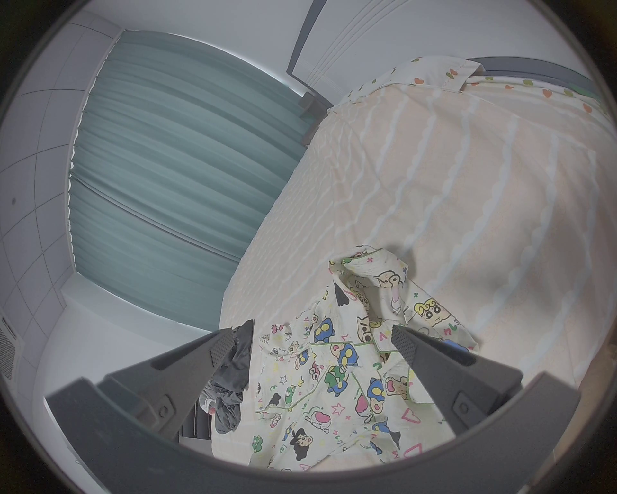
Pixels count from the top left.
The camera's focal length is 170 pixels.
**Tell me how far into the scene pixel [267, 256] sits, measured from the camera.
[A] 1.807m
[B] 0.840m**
B

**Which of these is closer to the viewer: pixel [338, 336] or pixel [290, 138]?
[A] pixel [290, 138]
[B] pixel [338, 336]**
B

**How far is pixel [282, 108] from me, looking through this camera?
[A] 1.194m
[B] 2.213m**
A

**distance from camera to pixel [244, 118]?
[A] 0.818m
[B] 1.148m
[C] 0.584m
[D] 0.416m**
B

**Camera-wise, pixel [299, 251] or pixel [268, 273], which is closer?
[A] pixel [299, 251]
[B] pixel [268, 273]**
A

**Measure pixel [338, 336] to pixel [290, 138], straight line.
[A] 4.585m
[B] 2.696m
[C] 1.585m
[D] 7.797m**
C

